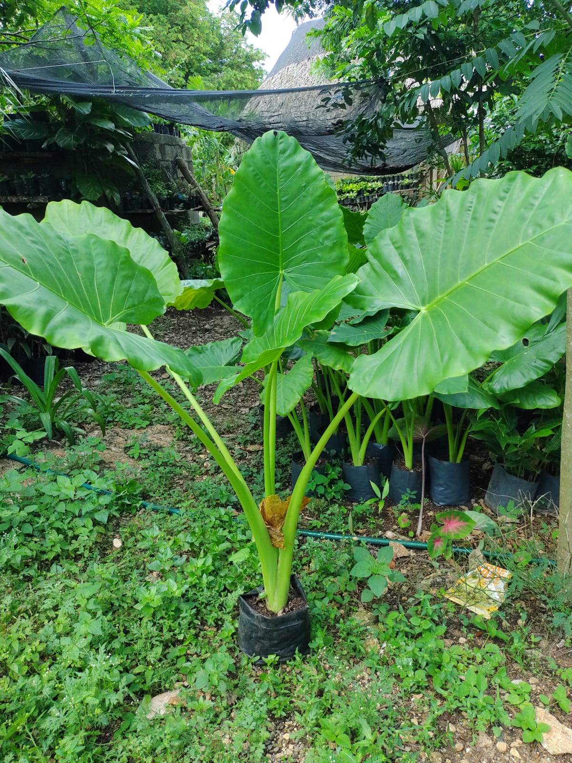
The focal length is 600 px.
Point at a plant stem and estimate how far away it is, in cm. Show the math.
Location: (295, 511)
Edges: (269, 607), (353, 392)
Size in pixels = sqrt((353 - 269)^2 + (607 - 392)^2) = 231 px
Actual size: about 62.1 cm
Distance from the camera = focal length * actual size / size in pixels = 600 * 62.1 / 231 = 161.3 cm
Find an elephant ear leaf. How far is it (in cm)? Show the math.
Location: (279, 228)
Edges: (262, 332), (287, 135)
Size in pixels = sqrt((287 - 262)^2 + (332 - 135)^2) = 199 px
Actual size: about 53.8 cm
Distance from the camera = focal length * actual size / size in pixels = 600 * 53.8 / 199 = 162.2 cm
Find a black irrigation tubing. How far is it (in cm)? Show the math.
Location: (303, 533)
Edges: (5, 457), (551, 564)
Size in pixels = sqrt((551 - 5)^2 + (564 - 457)^2) = 556 px
Actual size: about 192.0 cm
Distance from the camera = focal length * actual size / size in pixels = 600 * 192.0 / 556 = 207.2 cm
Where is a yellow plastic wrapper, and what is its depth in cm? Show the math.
Location: (481, 589)
Edges: (452, 601), (512, 576)
Size in pixels = sqrt((512 - 452)^2 + (601 - 576)^2) = 65 px
Actual size: about 19.2 cm
Distance from the camera = focal length * actual size / size in pixels = 600 * 19.2 / 65 = 177.2 cm
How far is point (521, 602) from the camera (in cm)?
178.4
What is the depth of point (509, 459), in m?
2.150
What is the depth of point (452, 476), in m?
2.238
